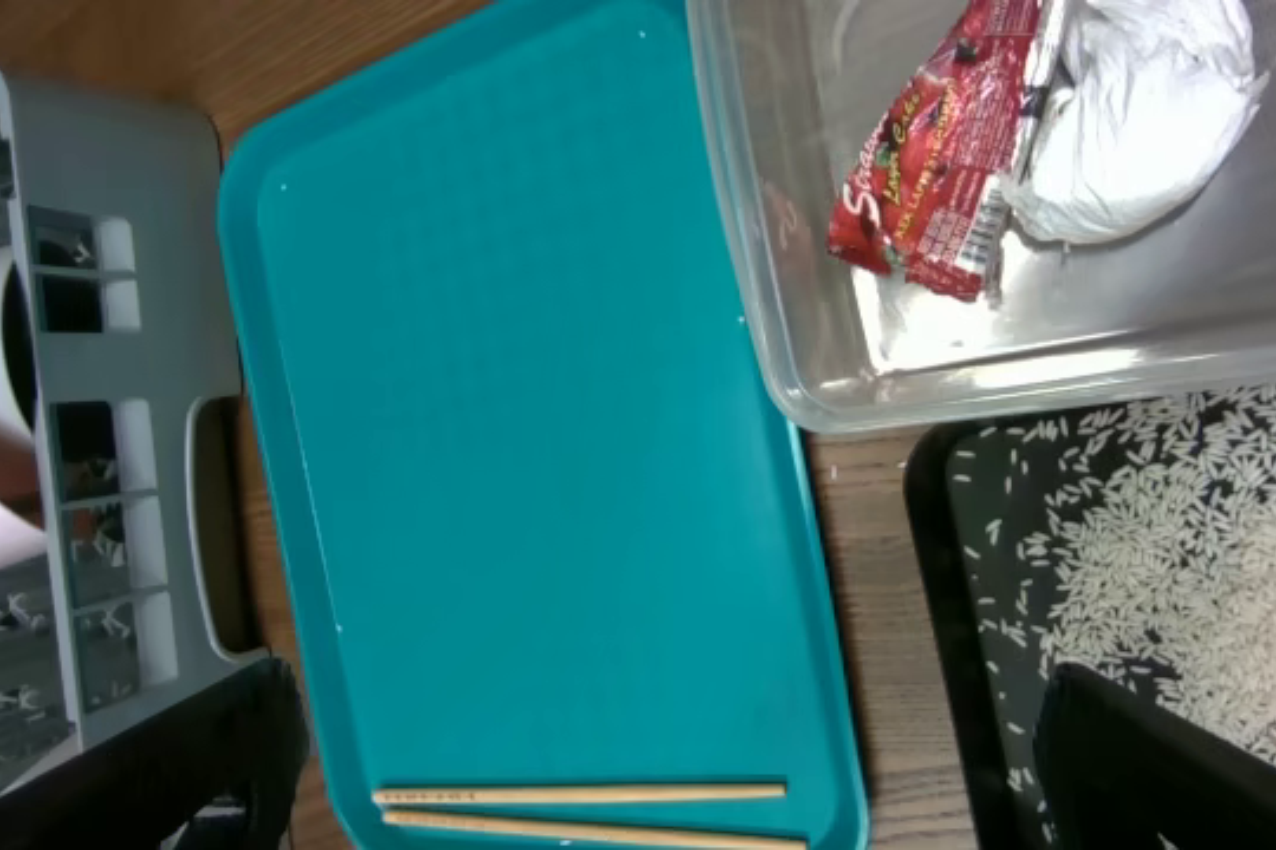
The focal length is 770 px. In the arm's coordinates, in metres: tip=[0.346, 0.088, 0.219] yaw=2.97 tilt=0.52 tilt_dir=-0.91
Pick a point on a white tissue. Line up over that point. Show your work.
White tissue: at (1154, 114)
Going straight down, the gripper lands at: (892, 464)
Error right in the picture ≈ 0.077 m
Error up in the picture ≈ 0.115 m
Picture right, in the arm's axes = (cos(yaw), sin(yaw)) = (cos(2.97), sin(2.97)) = (-0.985, 0.171)
Picture up, in the arm's axes = (-sin(yaw), cos(yaw)) = (-0.171, -0.985)
Move = error right × picture right + error up × picture up = 0.077 × (-0.985, 0.171) + 0.115 × (-0.171, -0.985) = (-0.096, -0.100) m
Target = tip + move = (0.346, 0.088) + (-0.096, -0.100) = (0.250, -0.012) m
Length of the move = √((-0.096)² + (-0.100)²) = 0.139 m
Lined up to begin with (within 0.02 m)? 0.139 ≥ 0.02, so no
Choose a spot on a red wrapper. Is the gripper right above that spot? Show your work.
Red wrapper: at (918, 220)
Going straight down, the gripper lands at: (892, 464)
Error right in the picture ≈ 0.009 m
Error up in the picture ≈ 0.091 m
Picture right, in the arm's axes = (cos(yaw), sin(yaw)) = (cos(2.97), sin(2.97)) = (-0.985, 0.171)
Picture up, in the arm's axes = (-sin(yaw), cos(yaw)) = (-0.171, -0.985)
Move = error right × picture right + error up × picture up = 0.009 × (-0.985, 0.171) + 0.091 × (-0.171, -0.985) = (-0.024, -0.088) m
Target = tip + move = (0.346, 0.088) + (-0.024, -0.088) = (0.322, 0.000) m
Length of the move = √((-0.024)² + (-0.088)²) = 0.091 m
Lined up (within 0.02 m)? 0.091 ≥ 0.02, so no
